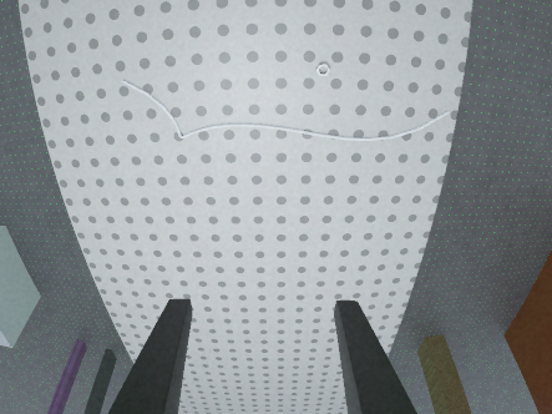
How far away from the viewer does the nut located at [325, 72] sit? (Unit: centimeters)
36.8

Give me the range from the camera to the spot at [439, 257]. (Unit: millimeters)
1469

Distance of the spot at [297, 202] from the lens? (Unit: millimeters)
465

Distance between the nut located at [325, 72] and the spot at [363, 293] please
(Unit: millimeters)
349

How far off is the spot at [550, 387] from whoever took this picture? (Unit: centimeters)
133.2

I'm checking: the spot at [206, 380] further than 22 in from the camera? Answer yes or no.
yes

